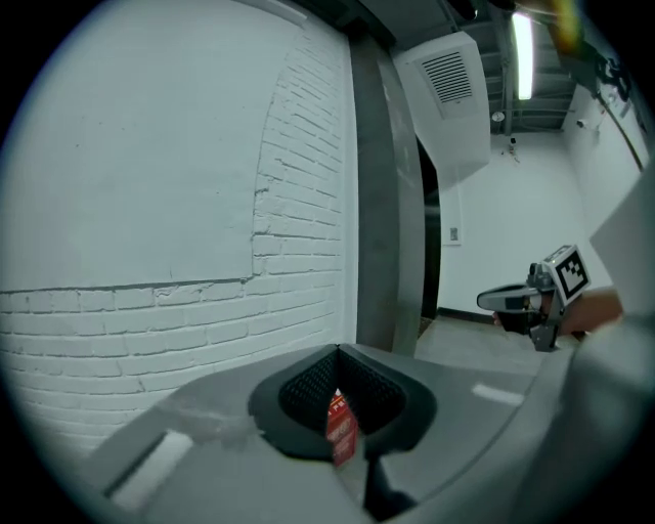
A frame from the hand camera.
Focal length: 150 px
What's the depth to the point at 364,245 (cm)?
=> 66.6 centimetres
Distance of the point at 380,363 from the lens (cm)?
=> 7.6 centimetres
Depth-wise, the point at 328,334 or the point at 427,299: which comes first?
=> The point at 328,334
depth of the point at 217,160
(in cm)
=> 32.5 centimetres
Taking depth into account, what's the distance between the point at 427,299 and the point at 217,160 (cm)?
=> 272.8 centimetres
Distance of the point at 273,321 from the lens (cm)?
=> 47.6 centimetres
